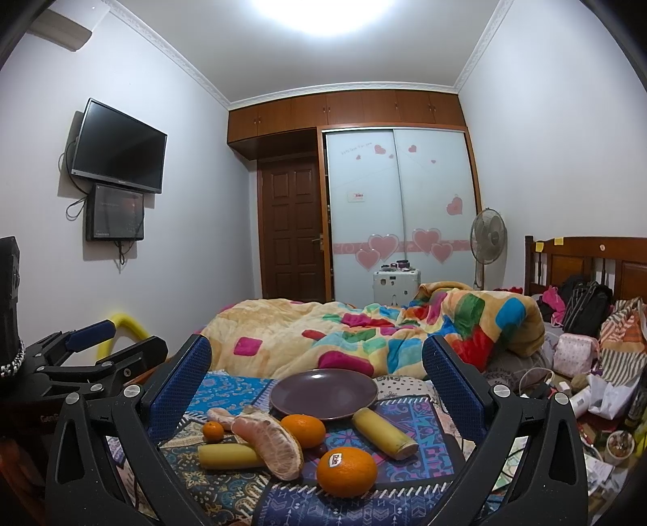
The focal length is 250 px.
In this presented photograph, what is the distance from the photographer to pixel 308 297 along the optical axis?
297.7 centimetres

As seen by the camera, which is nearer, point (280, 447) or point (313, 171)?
point (280, 447)

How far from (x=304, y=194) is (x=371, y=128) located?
114.8cm

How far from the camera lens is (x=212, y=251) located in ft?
7.153

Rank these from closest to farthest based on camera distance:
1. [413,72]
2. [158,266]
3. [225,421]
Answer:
1. [225,421]
2. [158,266]
3. [413,72]

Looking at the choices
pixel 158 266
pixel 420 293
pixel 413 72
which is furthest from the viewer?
pixel 413 72

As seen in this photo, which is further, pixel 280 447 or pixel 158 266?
pixel 158 266

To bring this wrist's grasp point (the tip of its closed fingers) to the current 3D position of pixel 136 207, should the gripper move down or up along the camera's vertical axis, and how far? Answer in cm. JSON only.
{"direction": "up", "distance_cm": 39.6}

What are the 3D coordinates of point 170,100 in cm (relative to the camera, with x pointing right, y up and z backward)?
(-113.6, 130.1, -137.0)

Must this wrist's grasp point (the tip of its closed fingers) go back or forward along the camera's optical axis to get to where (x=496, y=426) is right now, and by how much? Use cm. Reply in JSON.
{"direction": "back", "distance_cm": 8.3}

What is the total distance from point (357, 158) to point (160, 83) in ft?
6.155

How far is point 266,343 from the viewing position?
0.785m

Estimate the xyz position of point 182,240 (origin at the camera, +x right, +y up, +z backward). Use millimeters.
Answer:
(-1033, 216, -1741)

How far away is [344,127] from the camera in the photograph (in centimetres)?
214.6

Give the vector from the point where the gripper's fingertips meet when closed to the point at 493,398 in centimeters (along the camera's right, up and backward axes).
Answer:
(5.8, -0.7, 6.9)

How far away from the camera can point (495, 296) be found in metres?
0.628

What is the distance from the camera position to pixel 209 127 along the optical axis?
1995 mm

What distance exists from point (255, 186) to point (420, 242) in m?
2.105

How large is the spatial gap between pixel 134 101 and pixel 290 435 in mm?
1890

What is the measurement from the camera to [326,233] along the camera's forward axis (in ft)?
7.481

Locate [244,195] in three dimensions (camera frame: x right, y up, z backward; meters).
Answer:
(-0.876, 0.898, -2.901)

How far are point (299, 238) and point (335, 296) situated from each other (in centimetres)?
96.5

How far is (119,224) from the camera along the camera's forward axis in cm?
104.0

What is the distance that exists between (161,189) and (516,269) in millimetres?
2589

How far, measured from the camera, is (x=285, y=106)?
2.224m

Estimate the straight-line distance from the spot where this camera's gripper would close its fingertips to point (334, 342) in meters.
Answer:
0.626

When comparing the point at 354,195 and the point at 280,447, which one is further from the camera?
the point at 354,195
